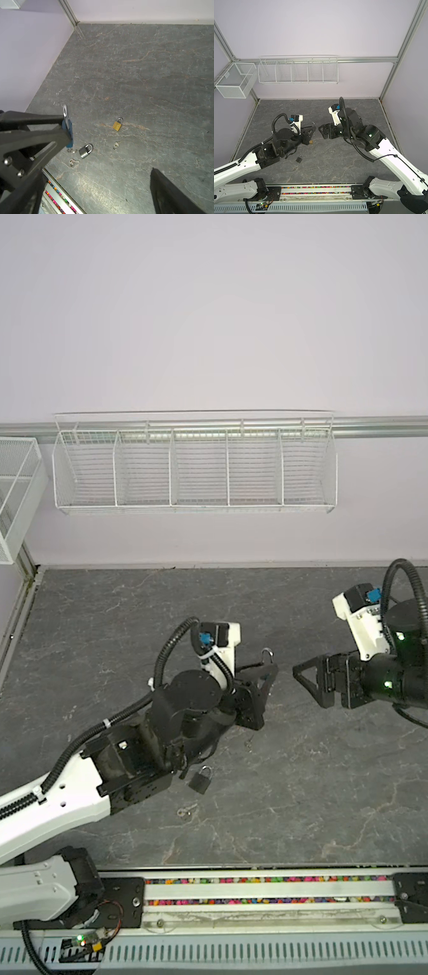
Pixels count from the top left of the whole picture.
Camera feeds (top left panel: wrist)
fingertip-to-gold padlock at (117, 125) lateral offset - Right by 7.4 cm
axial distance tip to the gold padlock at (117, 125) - 28.6 cm
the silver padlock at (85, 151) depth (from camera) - 43.1 cm
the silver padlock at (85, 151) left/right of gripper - Left
